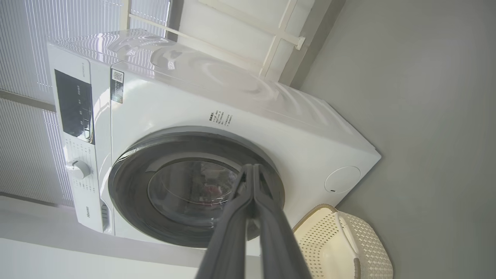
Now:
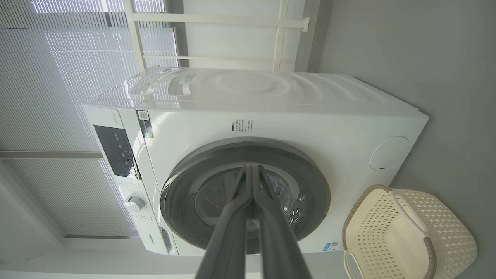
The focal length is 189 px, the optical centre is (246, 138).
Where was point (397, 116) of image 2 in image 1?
[358, 148]
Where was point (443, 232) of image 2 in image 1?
[370, 256]
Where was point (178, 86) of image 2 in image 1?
[162, 59]
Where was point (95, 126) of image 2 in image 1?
[56, 72]
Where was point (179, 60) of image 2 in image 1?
[168, 32]
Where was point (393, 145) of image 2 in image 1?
[347, 173]
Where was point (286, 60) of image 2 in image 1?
[273, 69]
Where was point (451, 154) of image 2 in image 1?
[391, 192]
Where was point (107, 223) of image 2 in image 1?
[34, 184]
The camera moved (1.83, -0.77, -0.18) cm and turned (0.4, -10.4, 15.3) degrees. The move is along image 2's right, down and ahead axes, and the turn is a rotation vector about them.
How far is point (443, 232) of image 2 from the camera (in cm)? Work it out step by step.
Match in image 1: (370, 256)
Lens distortion: too large to triangulate
Depth ≈ 31.2 cm
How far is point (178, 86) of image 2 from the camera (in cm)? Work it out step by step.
Match in image 1: (162, 59)
Lens distortion: small
With the camera's turn undone = (162, 59) rotated by (-0.4, 10.4, -15.3) degrees = (184, 85)
Disparity in x = 184 − 178 = 6 px, too small to triangulate
Depth ≈ 51.2 cm
